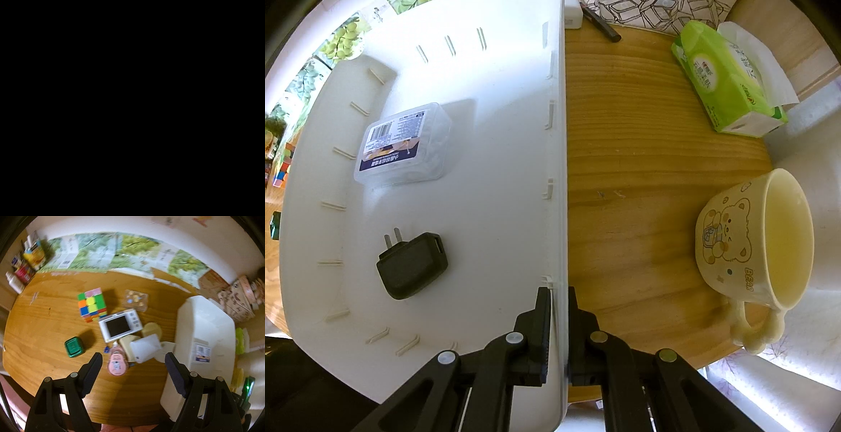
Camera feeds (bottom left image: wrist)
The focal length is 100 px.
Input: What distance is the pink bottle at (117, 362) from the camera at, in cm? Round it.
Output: 21
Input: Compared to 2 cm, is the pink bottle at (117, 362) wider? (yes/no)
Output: yes
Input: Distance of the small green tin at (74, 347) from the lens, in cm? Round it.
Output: 18
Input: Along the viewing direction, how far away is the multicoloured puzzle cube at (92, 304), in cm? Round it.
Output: 19
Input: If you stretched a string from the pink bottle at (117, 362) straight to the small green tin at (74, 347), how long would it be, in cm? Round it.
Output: 10
